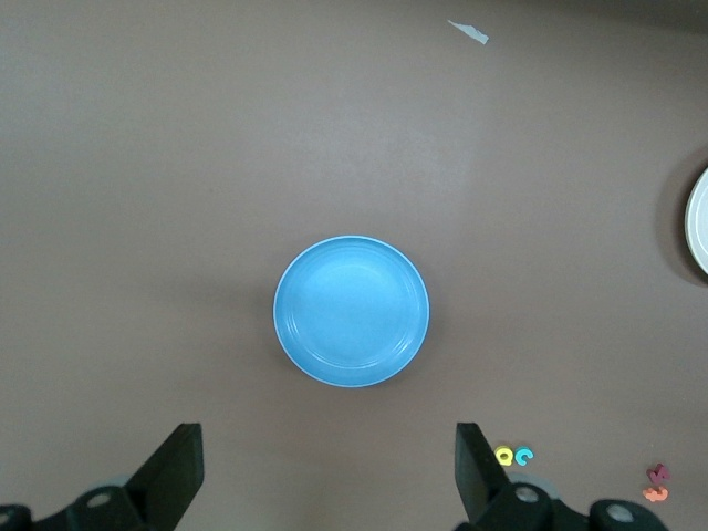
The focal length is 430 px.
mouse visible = False
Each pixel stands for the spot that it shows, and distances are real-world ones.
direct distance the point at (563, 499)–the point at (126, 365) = 64 cm
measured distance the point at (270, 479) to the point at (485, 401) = 32 cm
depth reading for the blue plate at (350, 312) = 56 cm
